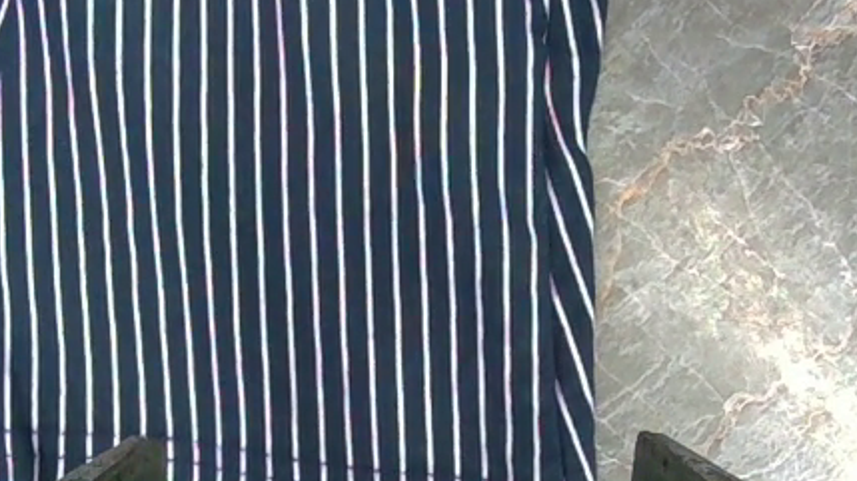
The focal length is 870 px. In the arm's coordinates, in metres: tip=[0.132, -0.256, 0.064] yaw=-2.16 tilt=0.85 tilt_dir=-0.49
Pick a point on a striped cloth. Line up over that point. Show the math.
Striped cloth: pixel (66, 158)
Where the gripper would land: (422, 422)
Gap right in the picture: about -0.084 m
Gap up in the picture: about 0.063 m
Picture right, in the arm's axes = (cos(yaw), sin(yaw)) = (cos(-2.16), sin(-2.16)) = (-0.556, -0.831)
Picture up, in the arm's axes = (-sin(yaw), cos(yaw)) = (0.831, -0.556)
Move = gap right * picture right + gap up * picture up = -0.084 * (-0.556, -0.831) + 0.063 * (0.831, -0.556) = (0.099, 0.035) m
Goal = tip + move = (0.132, -0.256) + (0.099, 0.035) = (0.231, -0.221) m
Distance to move = sqrt(0.099^2 + 0.035^2) = 0.105 m
Lined up before moving (within 0.02 m)? 0.105 >= 0.02, so no
